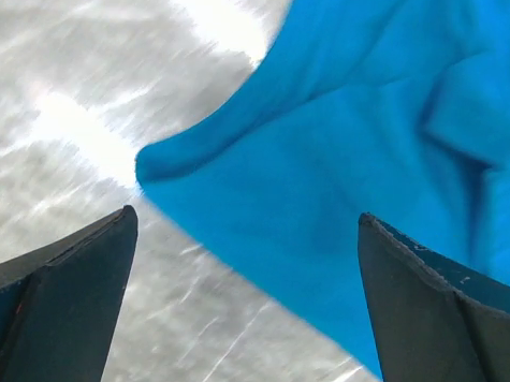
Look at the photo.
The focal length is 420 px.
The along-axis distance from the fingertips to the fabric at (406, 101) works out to 0.112 m.
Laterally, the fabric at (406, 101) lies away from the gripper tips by 0.091 m to the right.
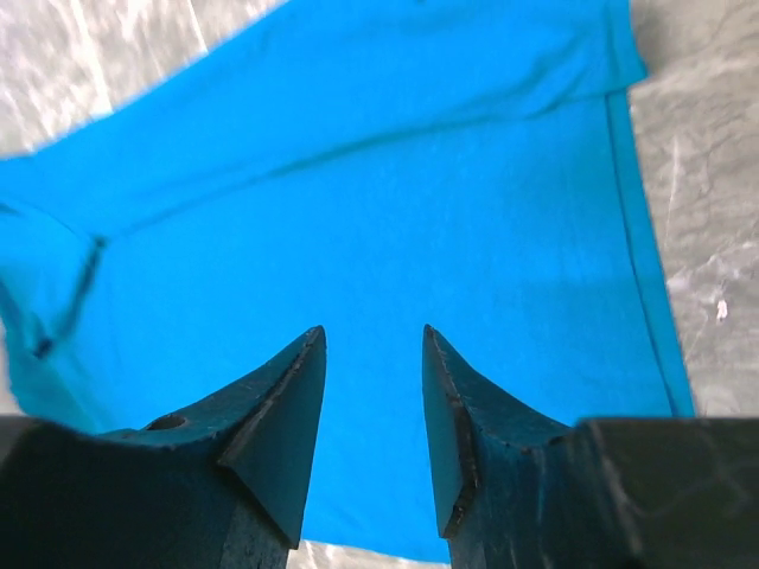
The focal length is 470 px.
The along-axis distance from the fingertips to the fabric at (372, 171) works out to 0.127 m.
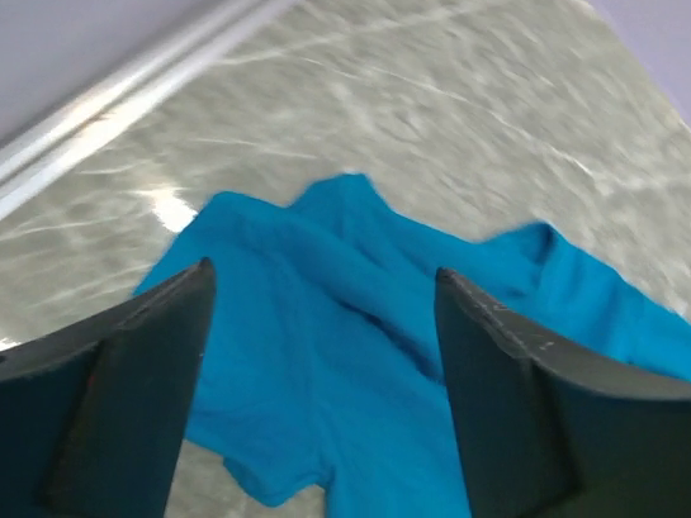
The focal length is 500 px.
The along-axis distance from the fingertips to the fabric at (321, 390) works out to 0.048 m.
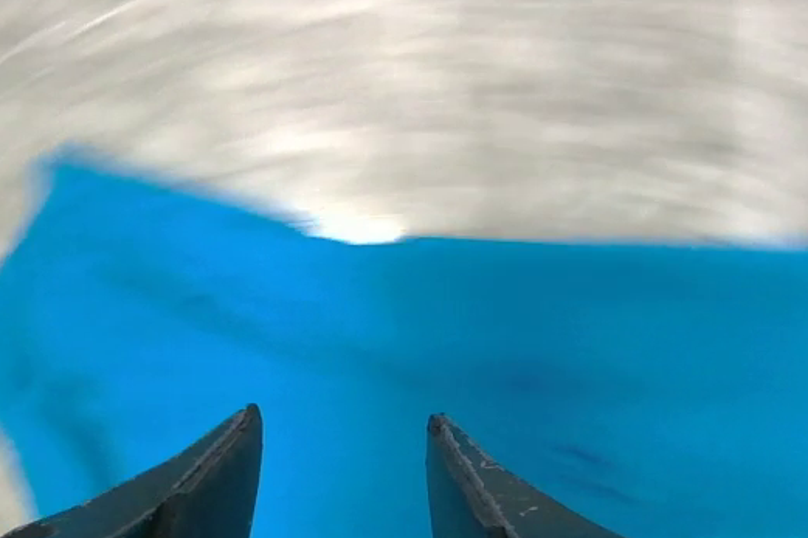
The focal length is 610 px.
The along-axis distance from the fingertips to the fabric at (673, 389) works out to 0.060 m.
